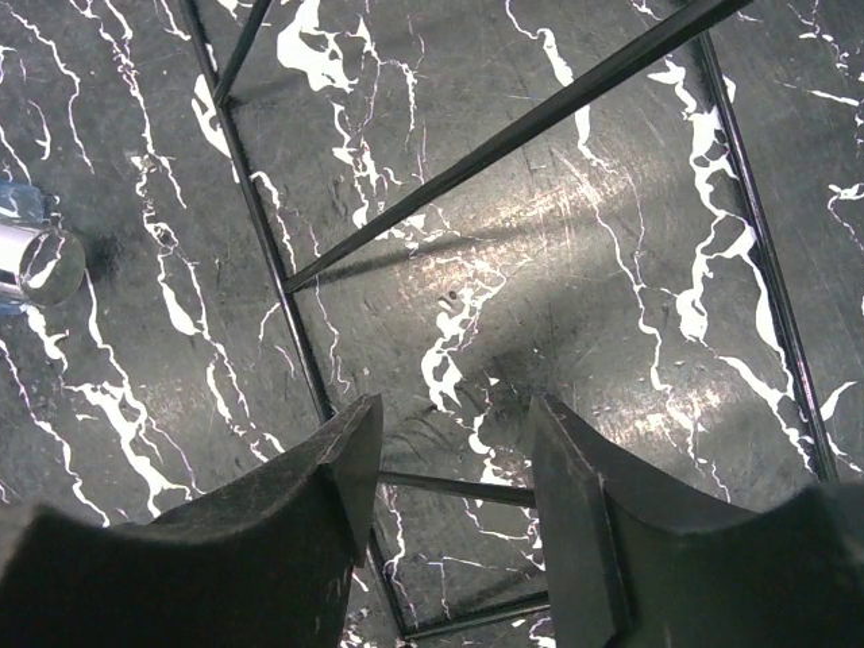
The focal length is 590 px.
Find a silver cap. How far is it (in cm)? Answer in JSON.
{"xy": [26, 257], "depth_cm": 22.7}
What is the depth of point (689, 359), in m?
0.239
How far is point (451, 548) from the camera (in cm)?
26.1
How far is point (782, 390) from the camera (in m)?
0.235
